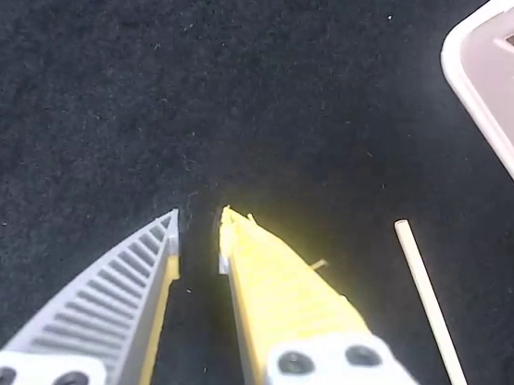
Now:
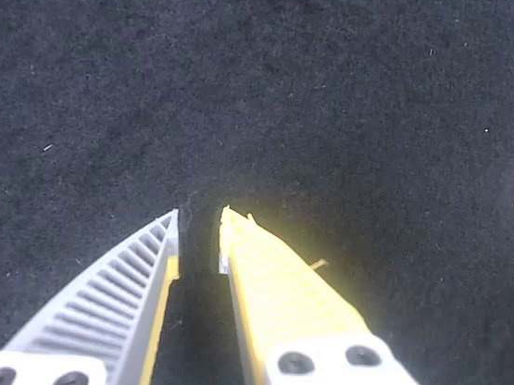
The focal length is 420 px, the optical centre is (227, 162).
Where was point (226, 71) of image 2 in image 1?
[82, 42]
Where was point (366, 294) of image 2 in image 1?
[304, 223]
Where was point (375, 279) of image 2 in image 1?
[309, 206]
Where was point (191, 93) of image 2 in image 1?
[51, 75]
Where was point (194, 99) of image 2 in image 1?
[57, 80]
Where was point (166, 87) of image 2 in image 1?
[22, 77]
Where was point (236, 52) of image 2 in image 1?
[87, 18]
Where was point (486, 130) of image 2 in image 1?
[390, 17]
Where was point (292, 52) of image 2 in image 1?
[148, 0]
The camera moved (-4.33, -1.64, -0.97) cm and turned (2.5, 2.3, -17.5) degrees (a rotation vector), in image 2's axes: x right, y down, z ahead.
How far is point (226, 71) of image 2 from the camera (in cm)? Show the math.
In image 1: (82, 42)
Lens distortion: small
Corrected for the turn = (82, 42) rotated by (-2.5, -2.3, 17.5) degrees = (106, 20)
Parallax in x = 106 - 226 = -120 px
Pixels from centre = 106 - 227 = -121 px
Depth = (focal length · move right - pixels from centre · move ahead) / parallax = (420 · (-4.33) - (-121) · (-0.97)) / (-120) = (-1818.6 - 117.37) / (-120) = -1935.97 / (-120) = 16.1 cm
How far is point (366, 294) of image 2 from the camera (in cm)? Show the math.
In image 1: (304, 223)
Lens distortion: small
Corrected for the turn = (304, 223) rotated by (-2.5, -2.3, 17.5) degrees = (263, 259)
Parallax in x = 263 - 366 = -103 px
Pixels from centre = 263 - 227 = 36 px
Depth = (focal length · move right - pixels from centre · move ahead) / parallax = (420 · (-4.33) - 36 · (-0.97)) / (-103) = (-1818.6 - (-34.92)) / (-103) = -1783.68 / (-103) = 17.3 cm
